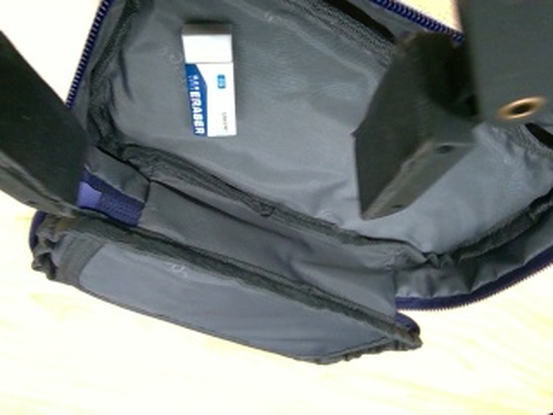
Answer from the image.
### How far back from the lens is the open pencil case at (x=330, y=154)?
The open pencil case at (x=330, y=154) is at a depth of 18.5 cm.

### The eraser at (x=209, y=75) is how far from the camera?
Relative to the camera, the eraser at (x=209, y=75) sits at a depth of 14.7 cm.

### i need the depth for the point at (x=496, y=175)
From where the picture was taken, the point at (x=496, y=175) is about 18.6 cm away.

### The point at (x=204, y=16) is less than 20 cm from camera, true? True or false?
true

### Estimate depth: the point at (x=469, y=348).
By my estimate, the point at (x=469, y=348) is 31.7 cm from the camera.

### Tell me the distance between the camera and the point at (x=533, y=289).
The distance from the camera to the point at (x=533, y=289) comes out to 27.7 cm.

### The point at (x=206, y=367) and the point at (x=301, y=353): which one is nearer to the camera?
Measured from the camera, the closer of the point at (x=206, y=367) and the point at (x=301, y=353) is the point at (x=301, y=353).

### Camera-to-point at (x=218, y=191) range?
The distance between the lens and the point at (x=218, y=191) is 18.3 cm.

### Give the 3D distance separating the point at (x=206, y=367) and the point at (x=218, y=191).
distance from the point at (x=206, y=367) to the point at (x=218, y=191) is roughly 17.7 cm

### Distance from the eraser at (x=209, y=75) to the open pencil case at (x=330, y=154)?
A straight line from the open pencil case at (x=330, y=154) to the eraser at (x=209, y=75) would be 7.0 cm long.

